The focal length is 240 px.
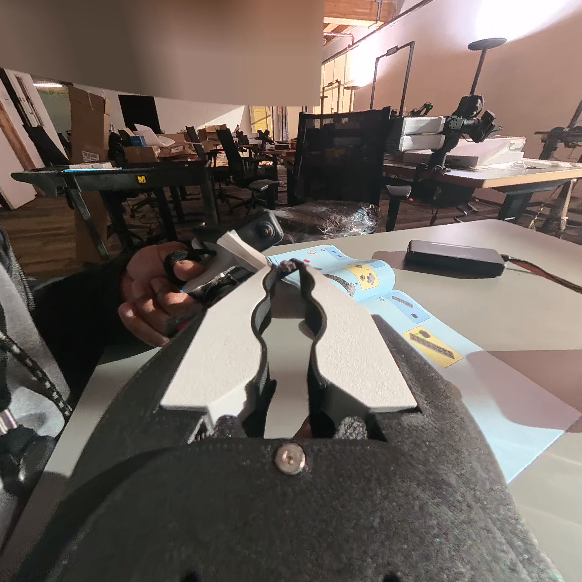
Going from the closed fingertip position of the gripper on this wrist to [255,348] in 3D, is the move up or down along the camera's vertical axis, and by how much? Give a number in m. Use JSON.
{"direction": "down", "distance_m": 0.034}

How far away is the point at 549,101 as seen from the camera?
2741 millimetres

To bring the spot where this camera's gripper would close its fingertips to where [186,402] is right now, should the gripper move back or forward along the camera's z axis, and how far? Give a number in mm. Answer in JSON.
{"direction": "back", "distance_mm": 88}

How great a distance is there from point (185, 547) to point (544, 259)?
0.573 metres

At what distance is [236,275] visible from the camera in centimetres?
22.6

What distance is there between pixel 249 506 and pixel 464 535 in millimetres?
37

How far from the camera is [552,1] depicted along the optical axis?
102.36 inches

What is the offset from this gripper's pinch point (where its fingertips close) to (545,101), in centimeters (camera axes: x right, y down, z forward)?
(289.0, -214.1, 261.9)

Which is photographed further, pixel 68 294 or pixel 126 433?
pixel 68 294

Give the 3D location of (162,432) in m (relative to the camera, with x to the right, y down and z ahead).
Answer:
(-0.030, 0.034, 0.058)

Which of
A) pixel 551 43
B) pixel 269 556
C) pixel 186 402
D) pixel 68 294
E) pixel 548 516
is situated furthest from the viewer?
pixel 551 43

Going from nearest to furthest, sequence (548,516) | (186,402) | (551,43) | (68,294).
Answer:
(186,402), (548,516), (68,294), (551,43)

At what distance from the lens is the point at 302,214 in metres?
0.963

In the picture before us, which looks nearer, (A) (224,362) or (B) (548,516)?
(A) (224,362)

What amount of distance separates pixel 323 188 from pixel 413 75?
4803mm

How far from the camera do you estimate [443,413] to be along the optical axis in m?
0.064

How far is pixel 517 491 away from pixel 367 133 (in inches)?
52.87

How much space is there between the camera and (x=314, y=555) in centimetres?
3.9

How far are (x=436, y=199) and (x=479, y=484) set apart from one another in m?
1.286

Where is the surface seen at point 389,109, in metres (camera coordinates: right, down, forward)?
(0.437, -0.810, 1.088)

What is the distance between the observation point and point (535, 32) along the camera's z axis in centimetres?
275.4

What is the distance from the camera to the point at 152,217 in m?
3.126

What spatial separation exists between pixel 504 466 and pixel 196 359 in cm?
21.2

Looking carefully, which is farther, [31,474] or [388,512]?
[31,474]

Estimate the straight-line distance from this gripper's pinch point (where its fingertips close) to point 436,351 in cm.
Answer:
18.8

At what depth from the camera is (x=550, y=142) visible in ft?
6.902

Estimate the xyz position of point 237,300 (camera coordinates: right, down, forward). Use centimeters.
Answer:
(-2.2, 0.4, 10.2)
